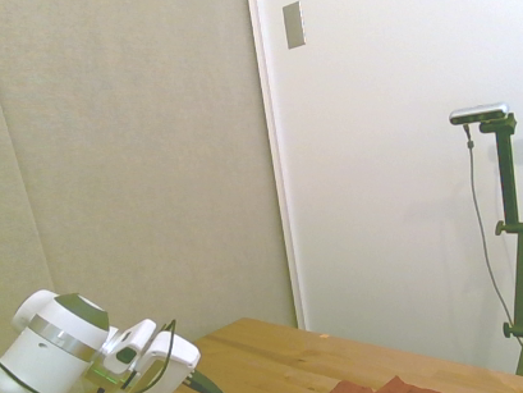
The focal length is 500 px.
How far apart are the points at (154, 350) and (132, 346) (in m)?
0.031
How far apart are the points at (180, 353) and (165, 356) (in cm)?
2.3
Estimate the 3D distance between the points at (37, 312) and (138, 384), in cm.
19.7
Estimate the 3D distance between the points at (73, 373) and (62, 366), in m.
0.021
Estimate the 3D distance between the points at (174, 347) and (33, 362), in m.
0.187
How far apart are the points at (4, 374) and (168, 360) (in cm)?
21.1
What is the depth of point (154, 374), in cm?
77.4
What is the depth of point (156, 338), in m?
0.757
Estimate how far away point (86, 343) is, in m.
0.669
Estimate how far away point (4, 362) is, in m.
0.637
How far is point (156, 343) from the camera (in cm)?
74.7
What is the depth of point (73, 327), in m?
0.657
